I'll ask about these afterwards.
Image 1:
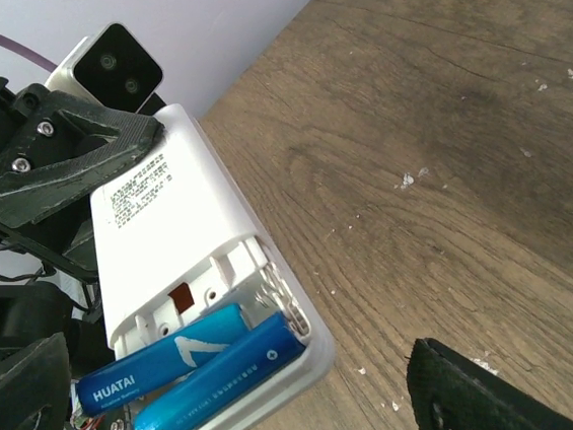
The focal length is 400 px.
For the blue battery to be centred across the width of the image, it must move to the right.
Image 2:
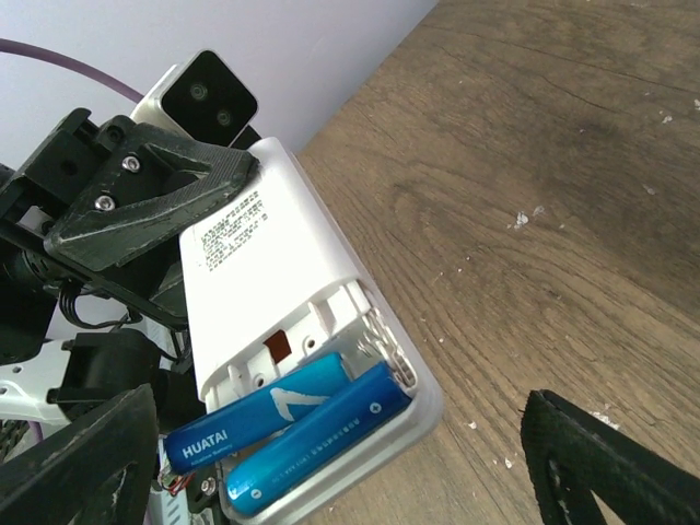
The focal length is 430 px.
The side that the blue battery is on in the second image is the left.
